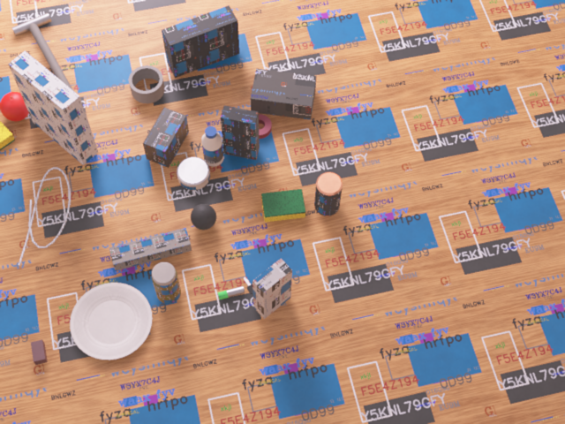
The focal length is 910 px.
Query: Checking: how far is the hammer @ (42, 43) from my camera right now (cm)? Format: JSON
Result: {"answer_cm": 257}
Query: How far from the camera would you say the can @ (193, 173) is (cm)? Format: JSON
Result: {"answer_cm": 237}
Query: I want to know how far the box @ (150, 249) is from the hammer @ (42, 43). [cm] Format: JSON
Result: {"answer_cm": 74}
Query: Distance of the box @ (150, 249) from the lens (cm)? Format: JSON
Result: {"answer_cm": 226}
Query: Check: the surface at (275, 80) nearer than 100 centimetres to camera? Format: JSON
Result: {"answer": false}
Query: dist the can @ (193, 173) to the surface at (275, 80) (cm)? Format: JSON
Result: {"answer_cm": 35}
